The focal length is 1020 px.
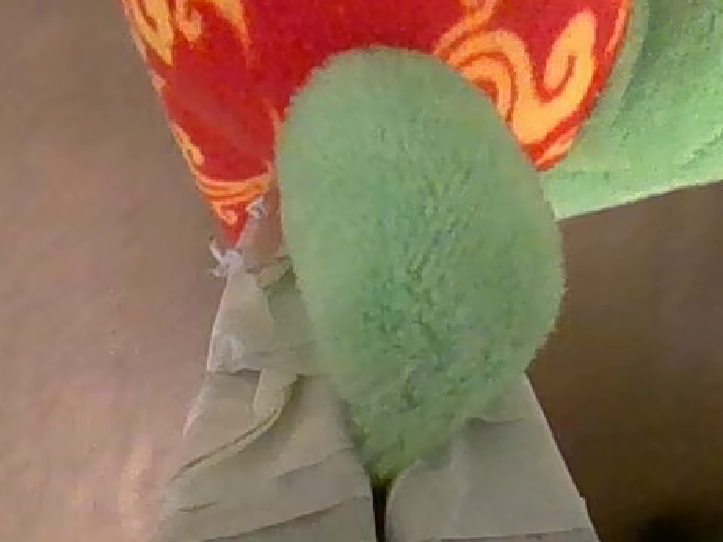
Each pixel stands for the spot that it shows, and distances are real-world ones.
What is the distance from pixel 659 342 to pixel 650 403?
0.148 feet

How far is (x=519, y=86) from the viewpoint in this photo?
0.136 meters

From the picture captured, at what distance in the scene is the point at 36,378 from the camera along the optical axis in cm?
64.4

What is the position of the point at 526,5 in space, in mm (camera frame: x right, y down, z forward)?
(20, -33, 130)

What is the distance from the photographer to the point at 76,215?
24.39 inches

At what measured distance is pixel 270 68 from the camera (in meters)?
0.136

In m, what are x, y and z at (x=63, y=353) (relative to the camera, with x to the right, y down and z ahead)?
(-0.193, 0.053, 0.643)

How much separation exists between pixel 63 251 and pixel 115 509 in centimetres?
18.5

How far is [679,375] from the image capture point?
73.5cm

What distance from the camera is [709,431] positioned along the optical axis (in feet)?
2.472

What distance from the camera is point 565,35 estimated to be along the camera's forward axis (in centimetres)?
13.5

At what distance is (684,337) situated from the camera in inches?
28.66

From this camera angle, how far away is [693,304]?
0.722 m

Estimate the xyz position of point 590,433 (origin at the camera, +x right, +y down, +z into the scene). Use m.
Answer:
(0.156, 0.112, 0.734)
